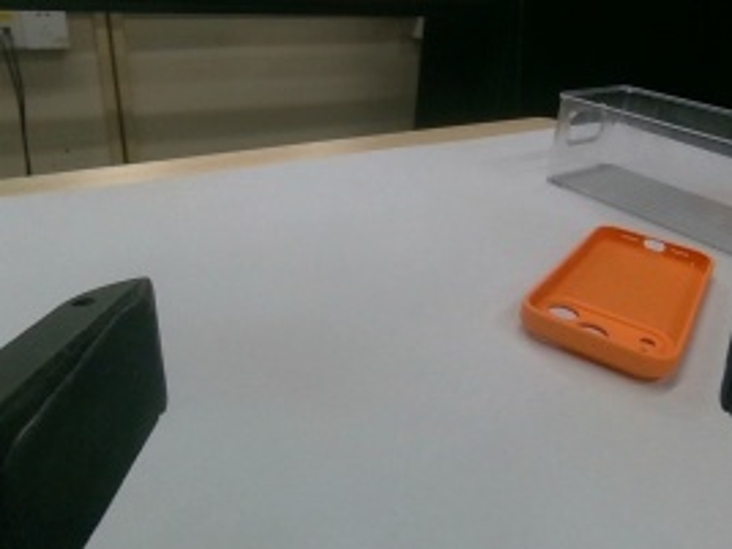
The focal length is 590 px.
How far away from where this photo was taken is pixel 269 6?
1.162 meters

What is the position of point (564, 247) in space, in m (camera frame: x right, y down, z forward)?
(0.131, -0.018, 0.387)

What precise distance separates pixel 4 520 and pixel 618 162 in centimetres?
45.3

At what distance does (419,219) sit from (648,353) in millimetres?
184

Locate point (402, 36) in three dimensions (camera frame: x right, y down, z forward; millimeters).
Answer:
(115, -741, 1828)

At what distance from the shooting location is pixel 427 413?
9.47 inches

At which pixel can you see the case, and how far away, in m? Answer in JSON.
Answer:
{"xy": [621, 299], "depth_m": 0.327}

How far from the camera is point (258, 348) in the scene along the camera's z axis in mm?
272

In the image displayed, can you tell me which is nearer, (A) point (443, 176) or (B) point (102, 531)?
(B) point (102, 531)

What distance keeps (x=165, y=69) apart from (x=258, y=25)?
0.891 feet

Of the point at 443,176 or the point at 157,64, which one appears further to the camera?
the point at 157,64

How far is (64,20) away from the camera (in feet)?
4.171

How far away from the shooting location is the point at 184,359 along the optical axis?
262mm

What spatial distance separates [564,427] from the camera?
9.36 inches

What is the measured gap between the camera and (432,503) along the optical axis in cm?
20.2

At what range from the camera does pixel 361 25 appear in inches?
67.94

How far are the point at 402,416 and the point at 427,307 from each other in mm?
84

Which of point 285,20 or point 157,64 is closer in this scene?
point 157,64
